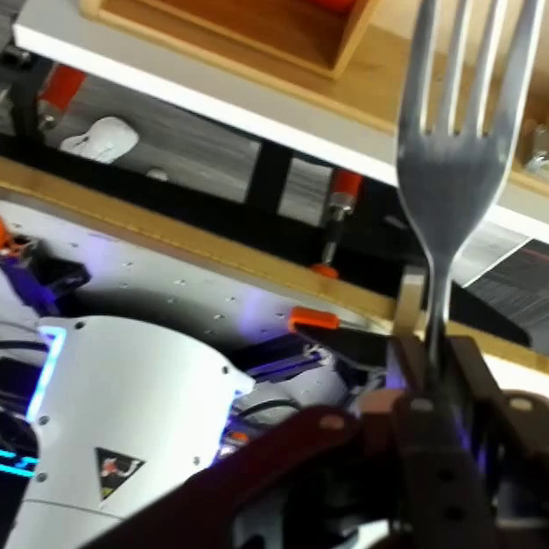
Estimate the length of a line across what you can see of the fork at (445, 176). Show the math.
True size ≈ 2.6 cm
Endpoints: (397, 167), (503, 187)
Apparent size = √((503 − 397)² + (187 − 167)²) = 108 px
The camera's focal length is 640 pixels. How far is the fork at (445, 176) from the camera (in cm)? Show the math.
Depth = focal length × true size ÷ apparent size = 640 × 2.6 ÷ 108 = 15.4 cm
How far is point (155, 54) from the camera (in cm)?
41.1
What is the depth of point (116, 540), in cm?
8.9
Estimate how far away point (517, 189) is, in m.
0.47
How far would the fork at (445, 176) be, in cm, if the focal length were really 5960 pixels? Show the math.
Depth = focal length × true size ÷ apparent size = 5960 × 2.6 ÷ 108 = 143.5 cm
